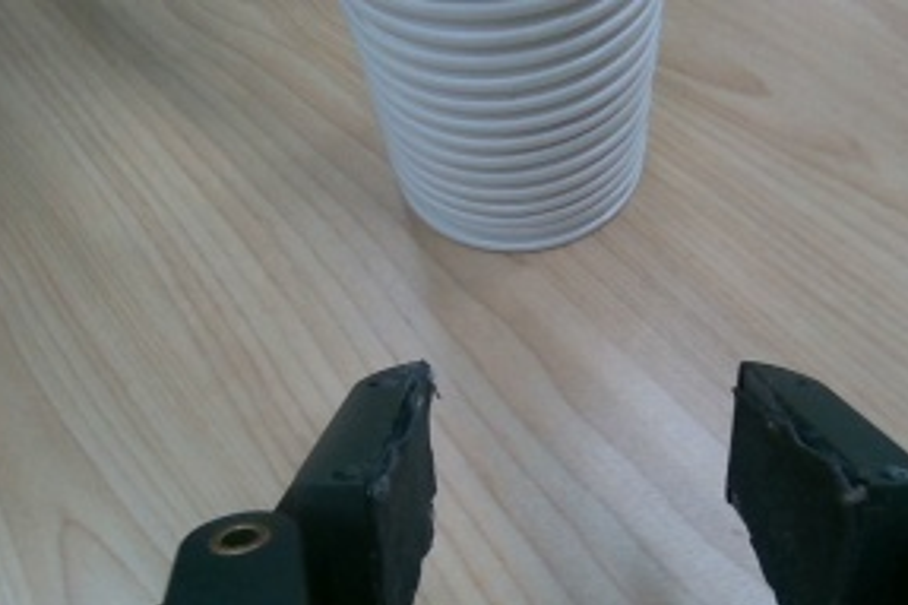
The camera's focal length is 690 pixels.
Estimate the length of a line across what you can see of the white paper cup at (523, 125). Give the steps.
Actual size ≈ 6.4 cm
Edges: (381, 125), (646, 125)
Apparent size = 646 − 381 = 265 px
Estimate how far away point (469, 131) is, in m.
0.15
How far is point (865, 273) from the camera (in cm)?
17.6
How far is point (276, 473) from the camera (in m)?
0.16
